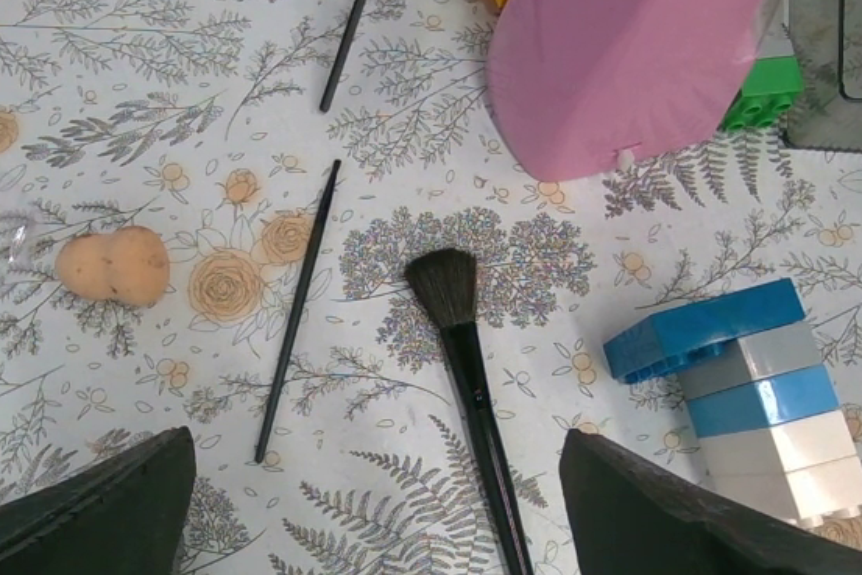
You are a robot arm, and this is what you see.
the green block left-right relation to gripper - right
gripper lateral delta to the thin black pencil at pixel (326,200) - 2.8 cm to the left
